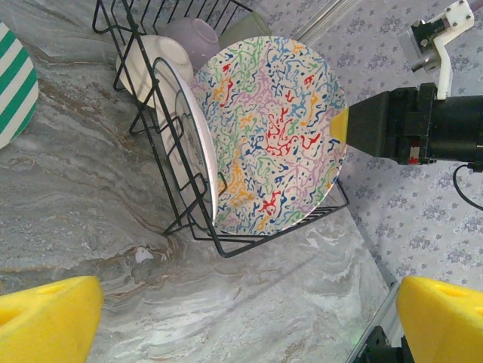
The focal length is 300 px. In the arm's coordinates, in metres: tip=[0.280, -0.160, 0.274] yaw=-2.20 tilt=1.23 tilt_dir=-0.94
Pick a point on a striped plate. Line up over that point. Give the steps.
Striped plate: at (19, 86)
Spot straight below the gripper: below the image
Offset right in the image ~ -0.134 m
Offset up in the image ~ 0.251 m
Image right, in the arm's axes = (cos(yaw), sin(yaw)) = (cos(-2.20), sin(-2.20)) = (-0.589, -0.808)
Image up, in the arm's axes = (-sin(yaw), cos(yaw)) = (0.808, -0.589)
Move = offset right * image right + offset up * image up = -0.134 * (-0.589, -0.808) + 0.251 * (0.808, -0.589) = (0.282, -0.040) m
Target = tip + move = (0.280, -0.160) + (0.282, -0.040) = (0.562, -0.200) m
Distance to move = sqrt(0.282**2 + (-0.040)**2) = 0.285 m
Lined up already (within 0.02 m)? 0.285 >= 0.02, so no
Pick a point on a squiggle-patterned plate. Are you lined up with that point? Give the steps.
Squiggle-patterned plate: at (269, 94)
Spot straight below the gripper: below the image
Offset right in the image ~ 0.104 m
Offset up in the image ~ 0.287 m
Image right, in the arm's axes = (cos(yaw), sin(yaw)) = (cos(-2.20), sin(-2.20)) = (-0.589, -0.808)
Image up, in the arm's axes = (-sin(yaw), cos(yaw)) = (0.808, -0.589)
Move = offset right * image right + offset up * image up = 0.104 * (-0.589, -0.808) + 0.287 * (0.808, -0.589) = (0.171, -0.253) m
Target = tip + move = (0.280, -0.160) + (0.171, -0.253) = (0.451, -0.413) m
Distance to move = sqrt(0.171**2 + (-0.253)**2) = 0.305 m
Lined up (within 0.02 m)? 0.305 >= 0.02, so no
